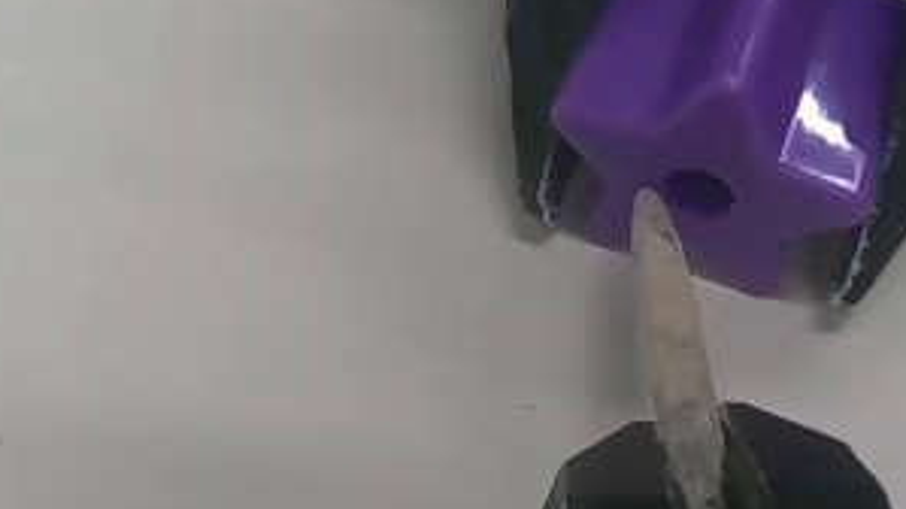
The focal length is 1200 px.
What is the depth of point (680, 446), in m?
0.089
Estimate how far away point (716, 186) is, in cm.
12.9
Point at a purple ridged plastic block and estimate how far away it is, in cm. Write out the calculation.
Pixel: (728, 128)
Opposite edges: (595, 28), (885, 125)
Span in pixels = √((885 - 595)² + (125 - 28)²) = 306 px
Real span ≈ 3.2 cm
Distance = focal length × real span / span in pixels = 1200 × 3.2 / 306 = 12.5 cm
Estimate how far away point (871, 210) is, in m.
0.124
